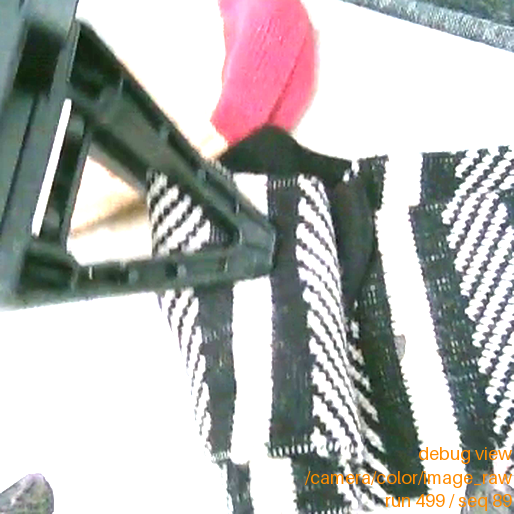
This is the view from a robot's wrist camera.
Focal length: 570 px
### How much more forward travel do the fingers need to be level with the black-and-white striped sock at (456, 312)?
about 0.074 m

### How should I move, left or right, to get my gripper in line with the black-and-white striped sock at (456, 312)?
right

